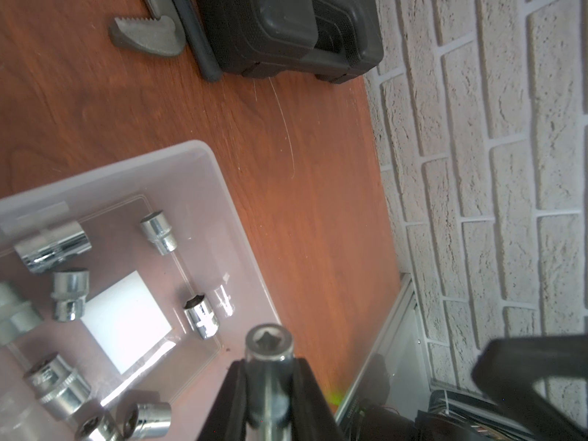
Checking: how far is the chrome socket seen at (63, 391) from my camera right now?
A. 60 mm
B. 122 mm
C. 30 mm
B
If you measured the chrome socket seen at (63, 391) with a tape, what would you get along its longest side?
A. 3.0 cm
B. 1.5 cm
A
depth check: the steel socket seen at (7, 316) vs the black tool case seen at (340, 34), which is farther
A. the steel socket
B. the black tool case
B
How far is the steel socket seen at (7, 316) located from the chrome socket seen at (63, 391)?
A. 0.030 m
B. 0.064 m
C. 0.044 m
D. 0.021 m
C
